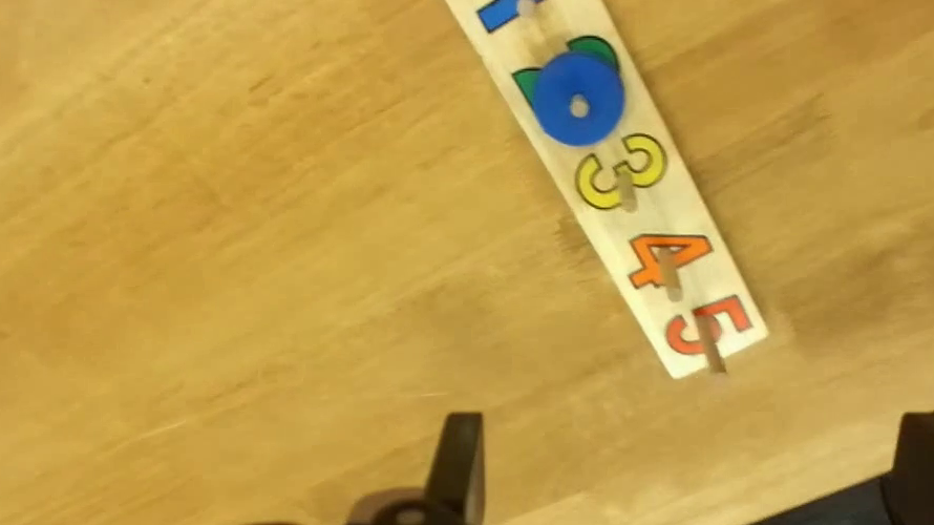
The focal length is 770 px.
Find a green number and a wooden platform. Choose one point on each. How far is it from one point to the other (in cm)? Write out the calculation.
Green number: pixel (596, 47), depth ~ 31.3 cm
Wooden platform: pixel (659, 221), depth ~ 35.3 cm
Offset in the image plane ~ 7.1 cm
Depth offset = 35.3 - 31.3 = 4.0 cm
Straight-line distance = sqrt(offset in the image plane**2 + depth offset**2) = sqrt(7.1**2 + 4.0**2) = 8.1 cm
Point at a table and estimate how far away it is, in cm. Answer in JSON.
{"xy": [197, 237], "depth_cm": 36.7}
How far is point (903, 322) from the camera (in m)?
0.393
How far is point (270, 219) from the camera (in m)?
0.363
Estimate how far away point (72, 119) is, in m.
0.337
